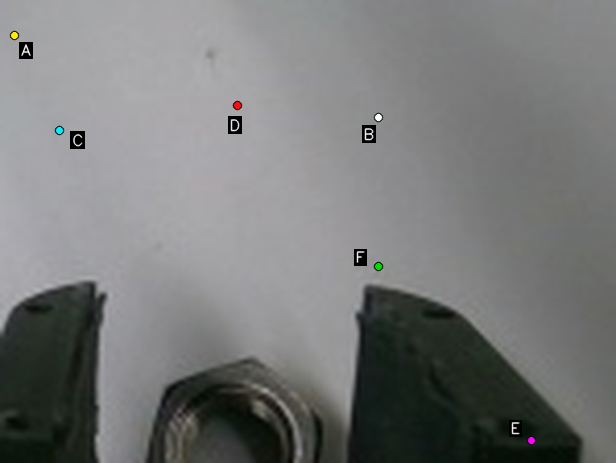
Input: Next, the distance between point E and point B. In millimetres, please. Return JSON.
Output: {"estimate_mm": 75}
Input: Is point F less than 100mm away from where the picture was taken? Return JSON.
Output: {"estimate": false}
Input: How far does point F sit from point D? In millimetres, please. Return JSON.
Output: {"estimate_mm": 33}
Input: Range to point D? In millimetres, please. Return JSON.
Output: {"estimate_mm": 140}
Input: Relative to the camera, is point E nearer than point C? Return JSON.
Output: {"estimate": true}
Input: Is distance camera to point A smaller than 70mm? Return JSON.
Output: {"estimate": false}
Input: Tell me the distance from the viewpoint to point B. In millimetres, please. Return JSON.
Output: {"estimate_mm": 139}
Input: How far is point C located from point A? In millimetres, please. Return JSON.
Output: {"estimate_mm": 20}
